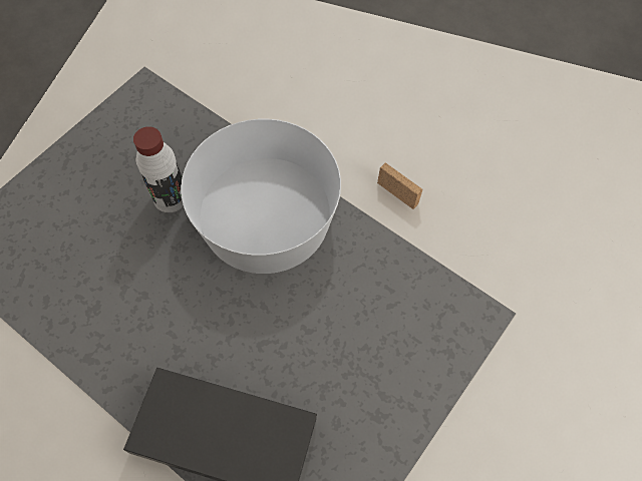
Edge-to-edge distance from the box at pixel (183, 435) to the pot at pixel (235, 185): 13.7 centimeters
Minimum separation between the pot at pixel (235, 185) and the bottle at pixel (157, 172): 1.1 centimeters
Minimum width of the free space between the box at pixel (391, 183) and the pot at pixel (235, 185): 6.4 centimeters
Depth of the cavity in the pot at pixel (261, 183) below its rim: 6.8 centimeters
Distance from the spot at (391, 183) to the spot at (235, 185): 19.7 centimeters
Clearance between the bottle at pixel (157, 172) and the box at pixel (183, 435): 20.3 centimeters
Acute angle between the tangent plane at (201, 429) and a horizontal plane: 0 deg
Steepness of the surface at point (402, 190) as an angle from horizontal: 89 deg
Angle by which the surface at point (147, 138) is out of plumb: 90 deg
